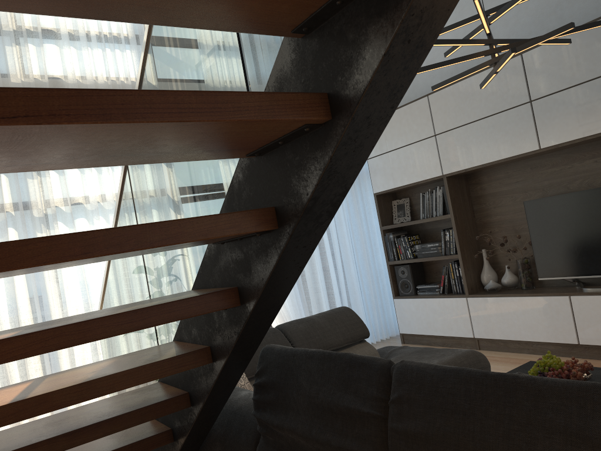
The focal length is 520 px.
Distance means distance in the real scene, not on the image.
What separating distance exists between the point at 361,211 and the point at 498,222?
1715 mm

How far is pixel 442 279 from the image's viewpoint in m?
5.27

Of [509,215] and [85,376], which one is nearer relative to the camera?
[85,376]

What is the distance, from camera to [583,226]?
4.15 m

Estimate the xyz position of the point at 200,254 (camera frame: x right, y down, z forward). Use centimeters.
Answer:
(-32, 9, 165)

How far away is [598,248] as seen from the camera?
4.07 m

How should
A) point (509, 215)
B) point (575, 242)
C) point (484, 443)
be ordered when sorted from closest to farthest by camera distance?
point (484, 443)
point (575, 242)
point (509, 215)

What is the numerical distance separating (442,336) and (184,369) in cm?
421

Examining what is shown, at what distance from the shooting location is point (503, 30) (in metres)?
4.65

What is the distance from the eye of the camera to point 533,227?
4495 mm

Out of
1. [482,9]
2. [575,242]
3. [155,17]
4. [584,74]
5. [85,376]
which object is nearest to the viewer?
[155,17]

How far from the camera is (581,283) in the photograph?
430 cm

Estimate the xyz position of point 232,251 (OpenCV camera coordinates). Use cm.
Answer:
(-18, 7, 137)

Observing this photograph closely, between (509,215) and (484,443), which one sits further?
(509,215)

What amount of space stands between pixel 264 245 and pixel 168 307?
283mm

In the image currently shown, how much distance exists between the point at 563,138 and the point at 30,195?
4.22 metres

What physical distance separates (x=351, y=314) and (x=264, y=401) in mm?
2284

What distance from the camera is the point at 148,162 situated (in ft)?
3.45

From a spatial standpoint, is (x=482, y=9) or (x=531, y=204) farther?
(x=531, y=204)

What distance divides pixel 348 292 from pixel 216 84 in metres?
4.74

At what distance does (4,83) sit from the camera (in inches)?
169

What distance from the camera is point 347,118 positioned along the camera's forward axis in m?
0.93

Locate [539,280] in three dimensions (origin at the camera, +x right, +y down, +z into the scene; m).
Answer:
(2.14, 0.50, 4.66)
